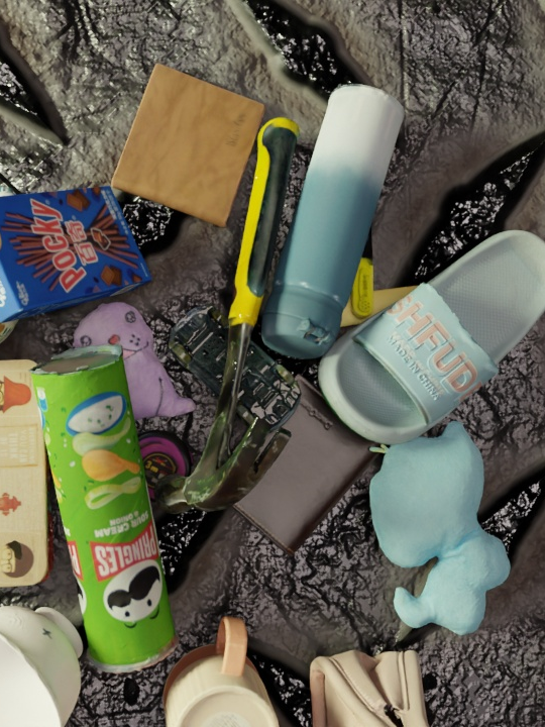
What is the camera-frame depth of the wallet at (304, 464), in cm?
76.6
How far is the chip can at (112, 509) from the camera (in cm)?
69.3
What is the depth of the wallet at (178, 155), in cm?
76.9
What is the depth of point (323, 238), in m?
0.708
